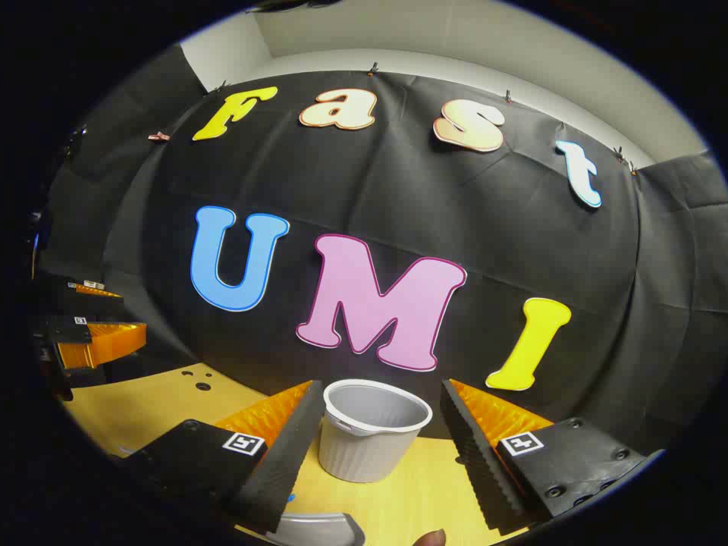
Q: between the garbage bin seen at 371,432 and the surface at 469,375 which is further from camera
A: The surface at 469,375.
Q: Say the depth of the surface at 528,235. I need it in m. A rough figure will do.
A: Approximately 0.49 m.
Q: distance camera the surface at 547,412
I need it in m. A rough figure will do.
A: Approximately 0.48 m.
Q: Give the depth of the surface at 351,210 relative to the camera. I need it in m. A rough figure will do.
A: Approximately 0.55 m.
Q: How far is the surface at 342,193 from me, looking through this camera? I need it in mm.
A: Approximately 557 mm.
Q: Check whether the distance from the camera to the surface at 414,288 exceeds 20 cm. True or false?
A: True.
